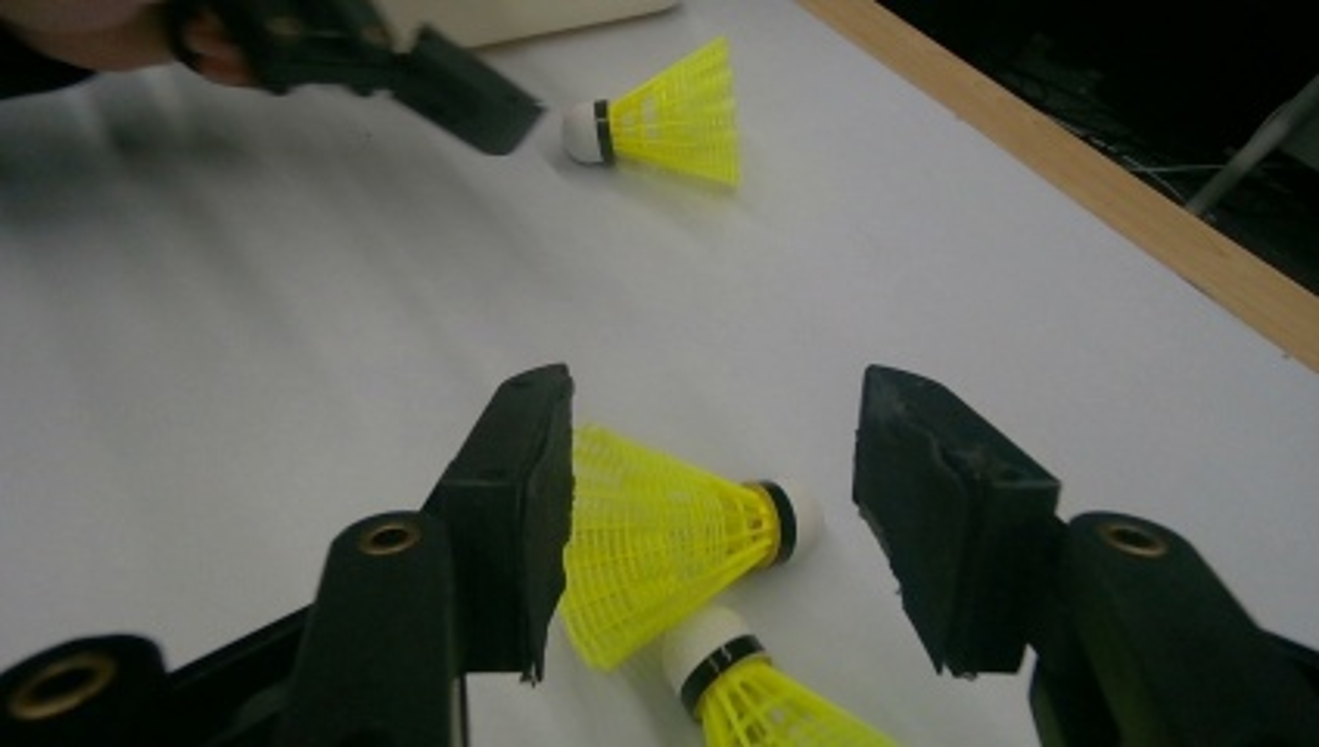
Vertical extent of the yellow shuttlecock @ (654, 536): 1.1 in
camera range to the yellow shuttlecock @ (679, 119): 12.0 in
